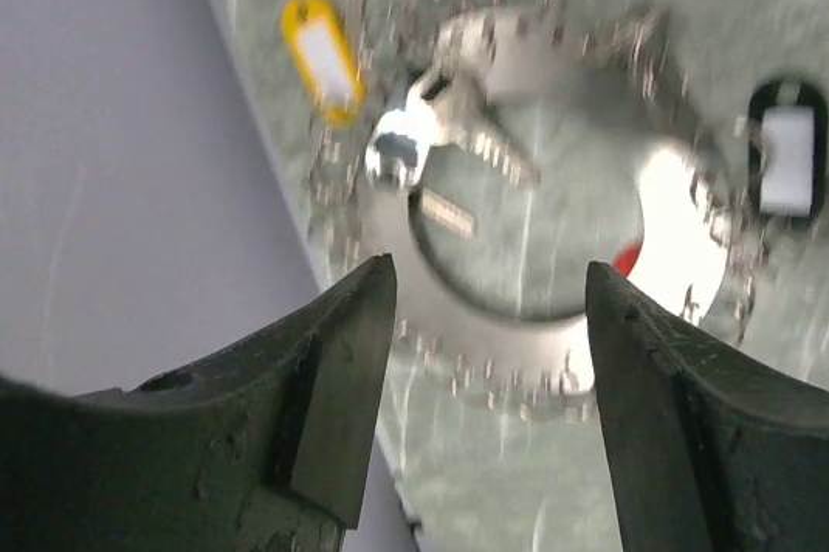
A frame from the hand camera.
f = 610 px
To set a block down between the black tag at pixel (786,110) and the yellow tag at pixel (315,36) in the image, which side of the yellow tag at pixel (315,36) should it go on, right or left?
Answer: right
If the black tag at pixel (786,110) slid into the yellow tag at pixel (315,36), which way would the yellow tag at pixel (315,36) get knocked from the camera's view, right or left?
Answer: left
